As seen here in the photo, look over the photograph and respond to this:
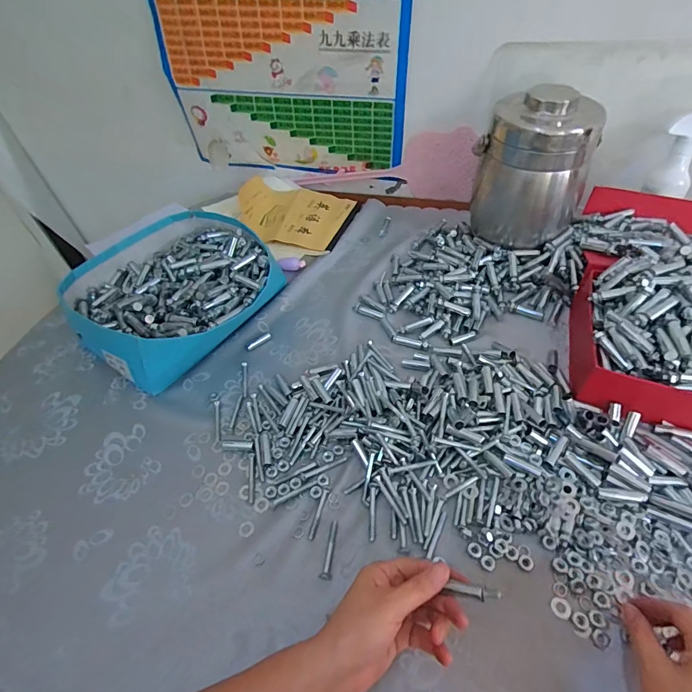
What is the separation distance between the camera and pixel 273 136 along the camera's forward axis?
84.4 cm

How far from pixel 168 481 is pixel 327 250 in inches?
18.00

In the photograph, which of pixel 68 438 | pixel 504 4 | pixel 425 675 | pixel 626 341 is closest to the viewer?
pixel 425 675

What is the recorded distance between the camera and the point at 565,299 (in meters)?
0.613

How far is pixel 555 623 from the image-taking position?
0.360 m

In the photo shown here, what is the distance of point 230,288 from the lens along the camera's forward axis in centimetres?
57.0

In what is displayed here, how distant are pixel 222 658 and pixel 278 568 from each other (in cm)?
8.3

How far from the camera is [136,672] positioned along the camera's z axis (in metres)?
0.358

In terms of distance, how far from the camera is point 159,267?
0.624 meters

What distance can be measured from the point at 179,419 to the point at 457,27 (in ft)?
2.365

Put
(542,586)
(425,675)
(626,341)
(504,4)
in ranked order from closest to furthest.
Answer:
(425,675)
(542,586)
(626,341)
(504,4)

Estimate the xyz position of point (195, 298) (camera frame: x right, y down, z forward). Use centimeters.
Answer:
(-20.5, -6.5, 55.6)

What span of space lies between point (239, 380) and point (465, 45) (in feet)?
2.083

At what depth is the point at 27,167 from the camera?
112.5 cm

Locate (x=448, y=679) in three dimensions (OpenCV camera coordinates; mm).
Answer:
(85, 277, 338)

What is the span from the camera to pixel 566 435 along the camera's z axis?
1.496 feet

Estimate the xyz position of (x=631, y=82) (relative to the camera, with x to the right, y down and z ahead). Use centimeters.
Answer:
(45.2, -41.8, 64.7)

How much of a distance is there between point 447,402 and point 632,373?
0.202m

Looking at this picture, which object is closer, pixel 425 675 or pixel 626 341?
pixel 425 675

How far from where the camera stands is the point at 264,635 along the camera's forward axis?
0.370m

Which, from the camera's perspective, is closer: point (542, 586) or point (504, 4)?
point (542, 586)

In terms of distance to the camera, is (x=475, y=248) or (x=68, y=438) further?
(x=475, y=248)

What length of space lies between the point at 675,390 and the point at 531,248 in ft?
0.984
